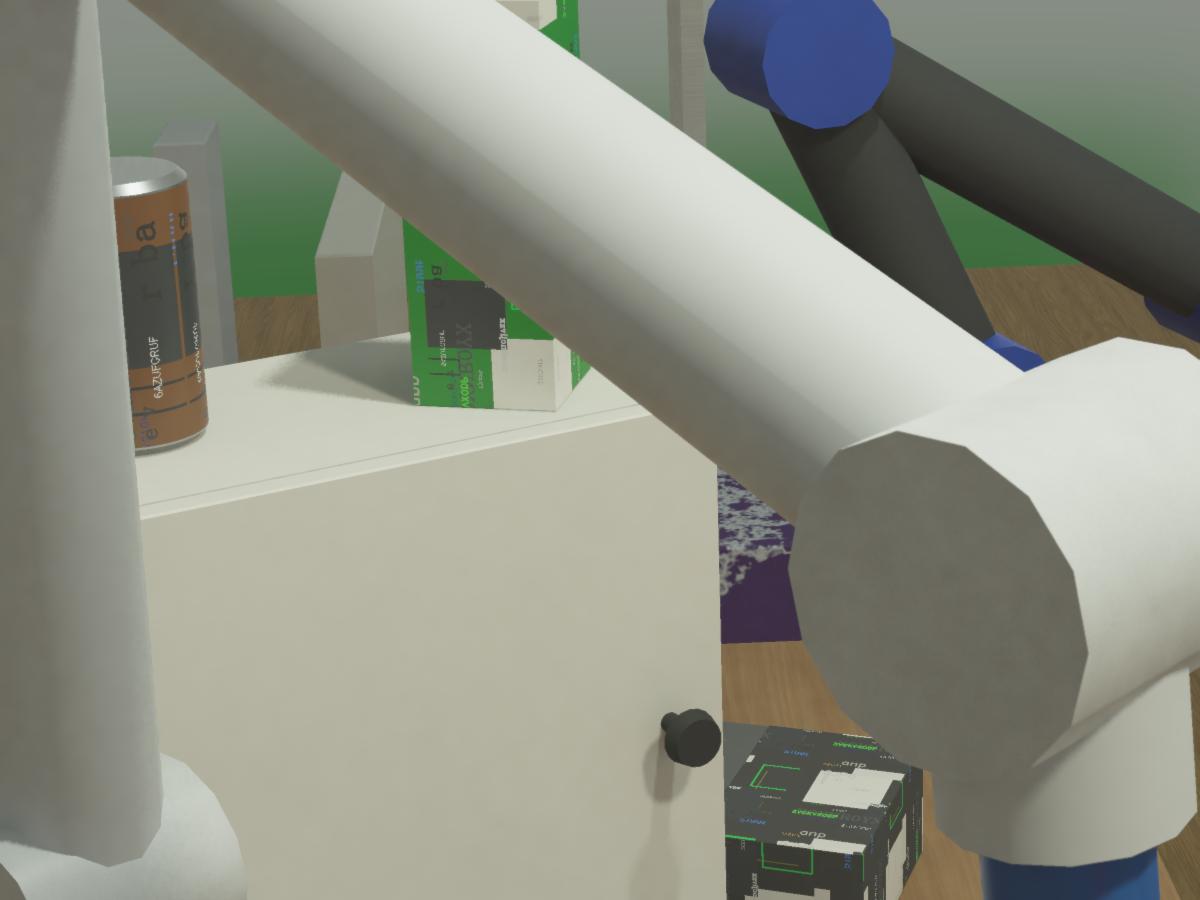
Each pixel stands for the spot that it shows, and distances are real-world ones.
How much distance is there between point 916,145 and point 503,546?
46.9cm

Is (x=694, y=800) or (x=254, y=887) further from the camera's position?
(x=694, y=800)

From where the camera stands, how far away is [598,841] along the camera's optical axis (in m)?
1.23

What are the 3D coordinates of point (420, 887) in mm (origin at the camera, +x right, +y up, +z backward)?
(-82, -200, -1186)

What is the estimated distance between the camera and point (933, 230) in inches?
59.85

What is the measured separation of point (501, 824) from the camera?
119.8 centimetres

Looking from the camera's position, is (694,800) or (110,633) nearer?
(110,633)

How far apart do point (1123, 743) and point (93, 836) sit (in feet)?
1.62

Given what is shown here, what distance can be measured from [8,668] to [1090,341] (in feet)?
15.06

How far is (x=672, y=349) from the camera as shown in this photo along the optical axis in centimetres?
67.5

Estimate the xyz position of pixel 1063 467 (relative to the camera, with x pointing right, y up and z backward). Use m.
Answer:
(0.107, -0.004, -0.600)

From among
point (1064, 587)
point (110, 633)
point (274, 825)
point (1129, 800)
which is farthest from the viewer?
point (274, 825)

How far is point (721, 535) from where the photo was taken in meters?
3.27

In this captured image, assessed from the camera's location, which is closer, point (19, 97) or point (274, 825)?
point (19, 97)

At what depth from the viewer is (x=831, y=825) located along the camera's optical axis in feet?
4.32

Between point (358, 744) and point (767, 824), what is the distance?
26.3 cm

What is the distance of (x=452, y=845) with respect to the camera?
46.79 inches

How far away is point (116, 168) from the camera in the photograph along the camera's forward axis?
1.14 meters

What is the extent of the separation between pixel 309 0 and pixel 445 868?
54.3 cm

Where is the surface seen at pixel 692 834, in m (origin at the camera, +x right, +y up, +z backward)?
(0.045, -0.186, -1.254)

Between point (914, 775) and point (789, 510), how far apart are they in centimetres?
74.8

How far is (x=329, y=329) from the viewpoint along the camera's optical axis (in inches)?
154.48

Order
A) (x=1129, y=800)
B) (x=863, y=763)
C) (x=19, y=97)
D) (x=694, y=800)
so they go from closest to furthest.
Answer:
(x=1129, y=800) < (x=19, y=97) < (x=694, y=800) < (x=863, y=763)
